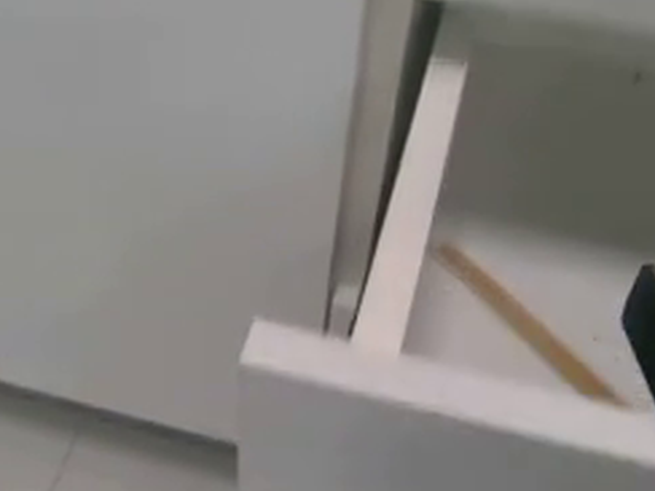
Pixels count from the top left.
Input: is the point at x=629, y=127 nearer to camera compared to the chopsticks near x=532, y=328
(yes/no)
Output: No
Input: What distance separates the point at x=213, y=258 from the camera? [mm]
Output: 522 mm
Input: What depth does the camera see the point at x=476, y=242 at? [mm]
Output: 523 mm
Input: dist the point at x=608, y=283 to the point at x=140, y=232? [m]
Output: 0.270 m
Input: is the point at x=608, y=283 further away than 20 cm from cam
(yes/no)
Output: Yes
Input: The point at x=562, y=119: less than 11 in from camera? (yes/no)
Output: No
